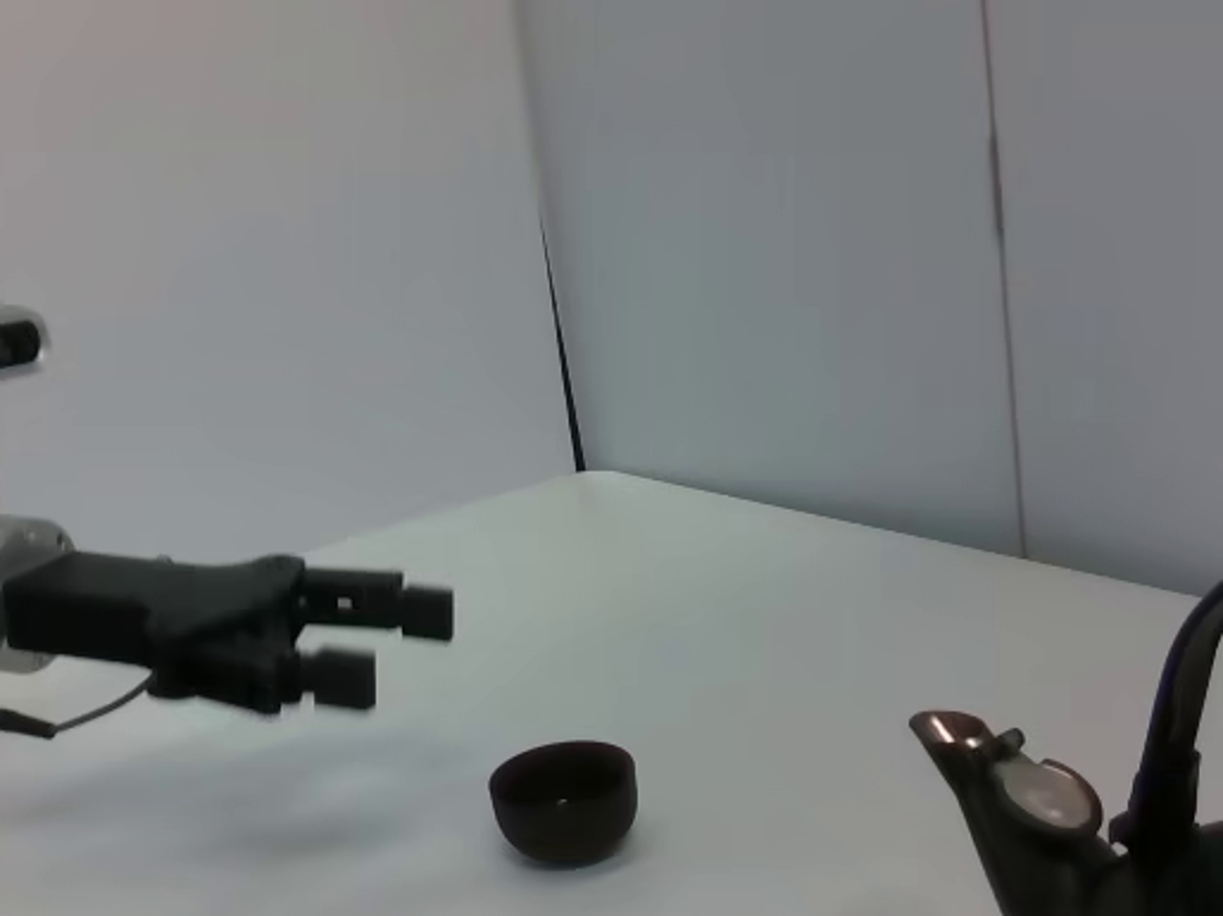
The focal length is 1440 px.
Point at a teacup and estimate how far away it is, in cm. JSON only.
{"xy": [565, 802], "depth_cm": 48.1}
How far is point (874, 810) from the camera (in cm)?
49.5
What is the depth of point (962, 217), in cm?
69.9
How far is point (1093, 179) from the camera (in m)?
0.630
